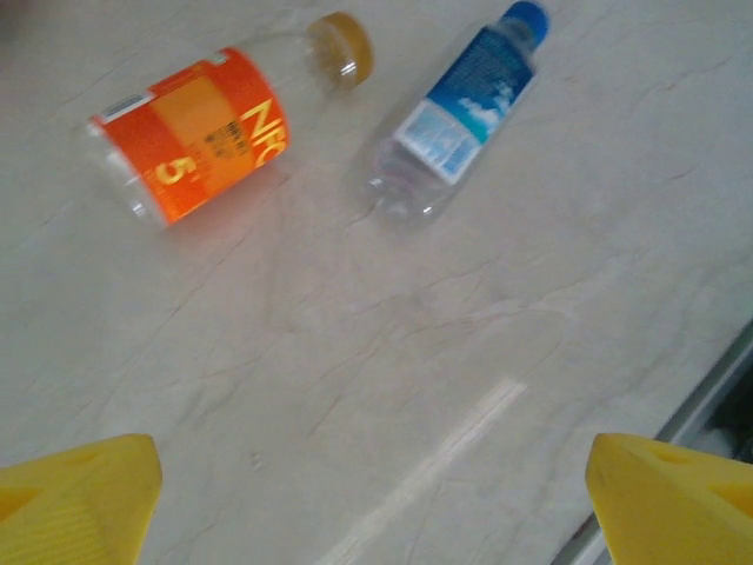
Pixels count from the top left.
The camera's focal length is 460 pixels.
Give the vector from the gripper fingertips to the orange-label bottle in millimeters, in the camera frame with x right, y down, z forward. [-74, -107, 115]
